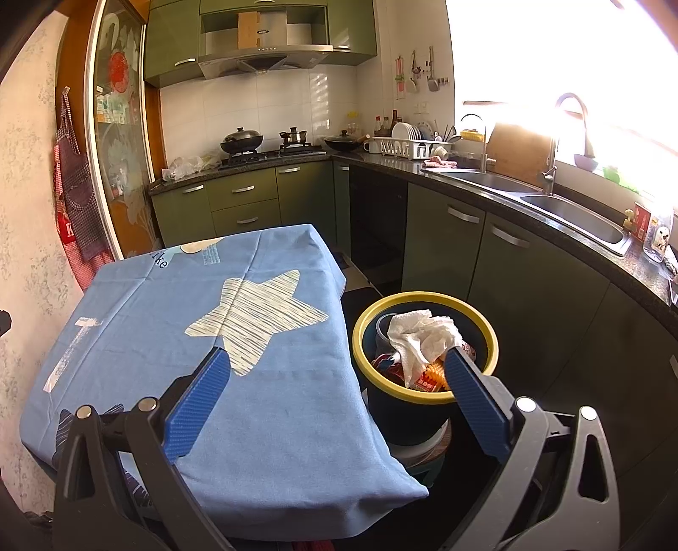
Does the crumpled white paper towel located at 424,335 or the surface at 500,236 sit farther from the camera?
The surface at 500,236

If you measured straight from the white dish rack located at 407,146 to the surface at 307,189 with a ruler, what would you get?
~74.4 cm

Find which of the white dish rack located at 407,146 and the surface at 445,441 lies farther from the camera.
The white dish rack located at 407,146

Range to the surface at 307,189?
~169.6 cm

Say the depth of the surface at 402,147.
~126.7 cm

